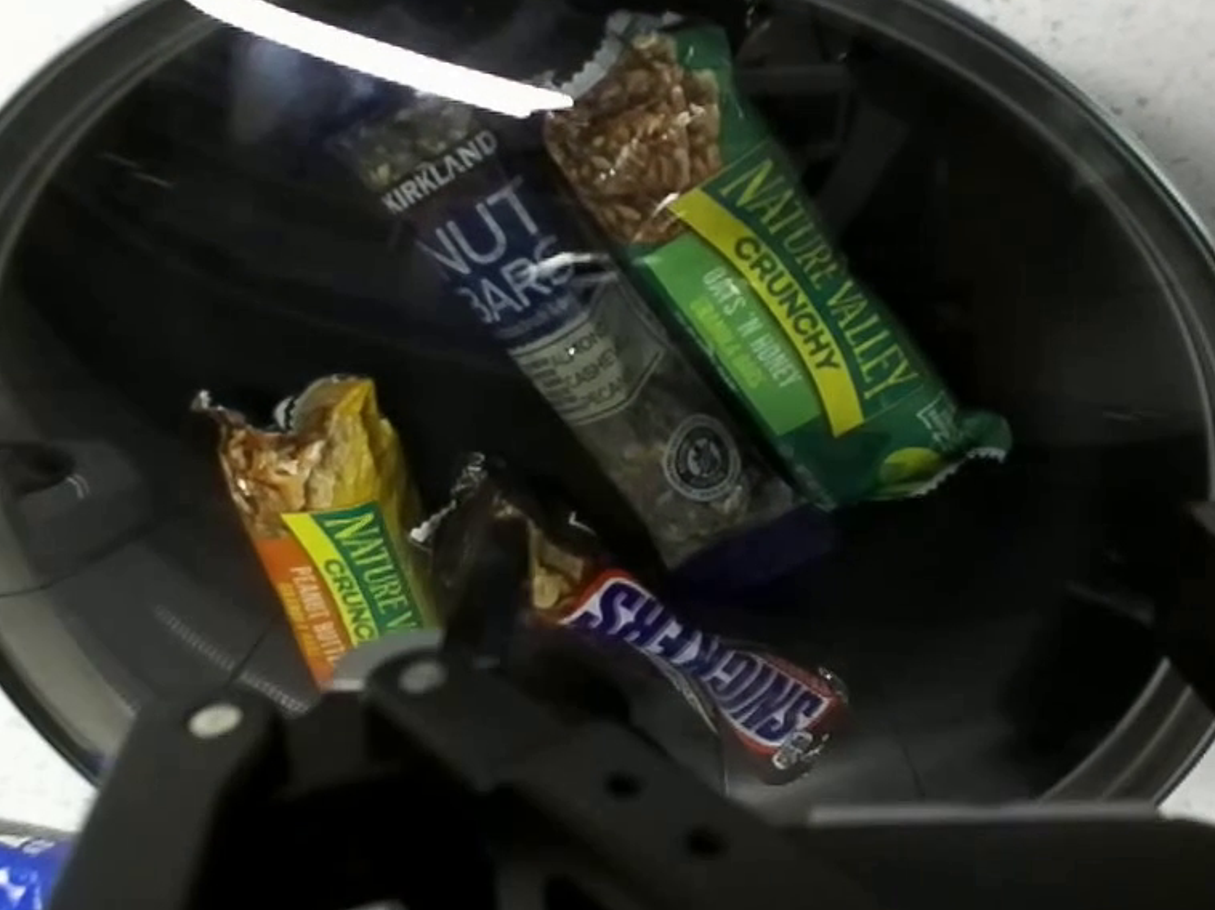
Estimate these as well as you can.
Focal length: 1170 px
- what length is the Kirkland nut bar at x=512, y=250
(in cm) Round it.
= 13
- how wide the Kirkland nut bar at x=512, y=250 is (cm)? Round it.
= 3
